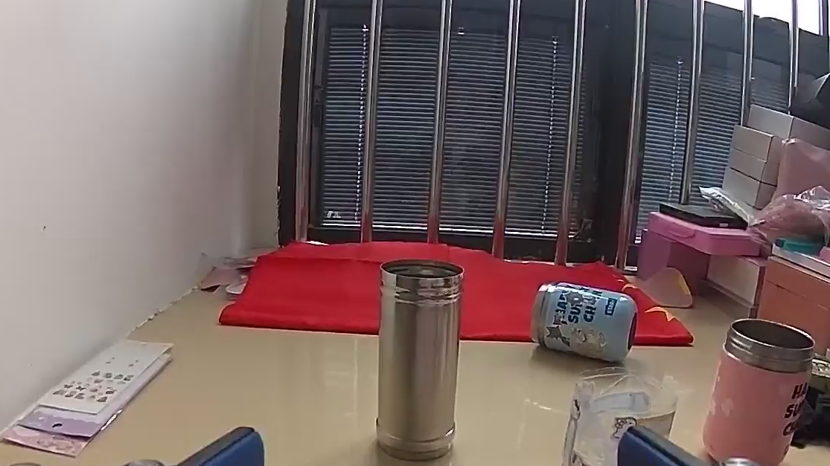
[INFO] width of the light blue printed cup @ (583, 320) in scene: 8 cm
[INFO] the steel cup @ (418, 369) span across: 6 cm
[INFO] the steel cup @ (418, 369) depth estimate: 41 cm
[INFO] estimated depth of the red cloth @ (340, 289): 81 cm
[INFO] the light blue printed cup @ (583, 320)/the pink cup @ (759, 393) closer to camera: the pink cup
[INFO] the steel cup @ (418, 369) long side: 16 cm
